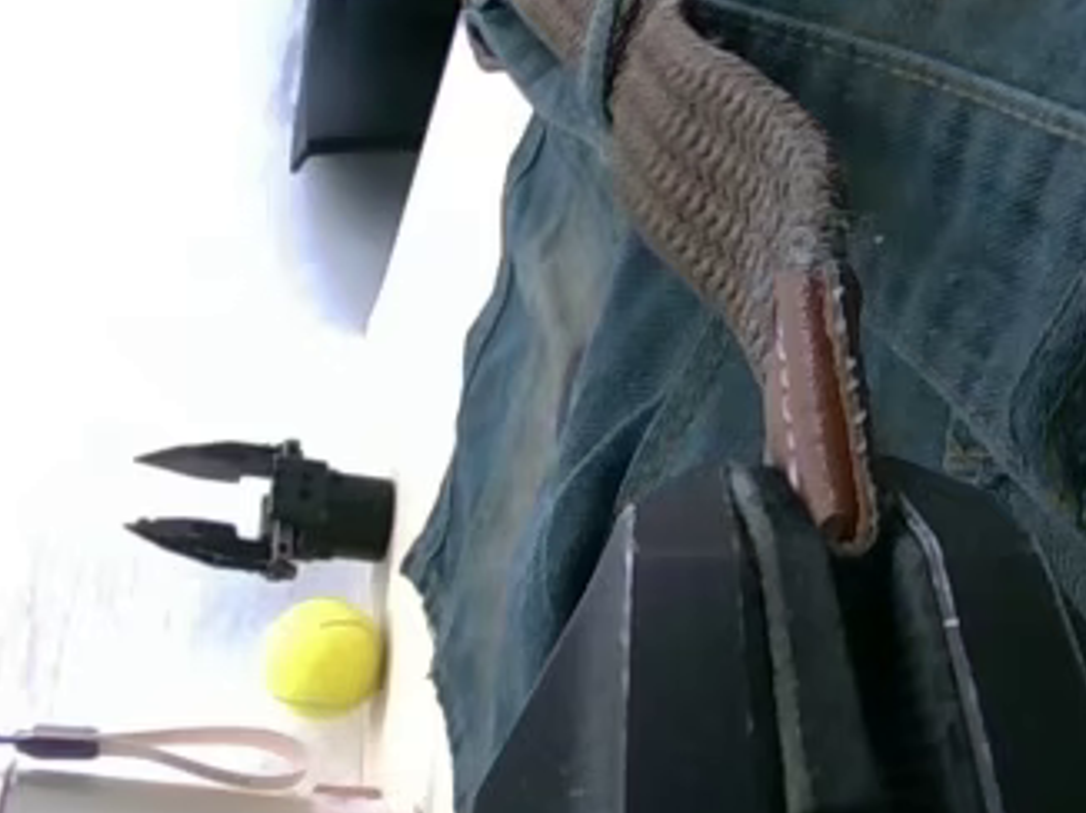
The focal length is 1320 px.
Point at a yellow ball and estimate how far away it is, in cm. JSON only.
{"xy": [324, 641], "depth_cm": 70.4}
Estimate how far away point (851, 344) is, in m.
0.099
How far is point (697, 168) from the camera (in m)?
0.148
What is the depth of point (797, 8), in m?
0.185
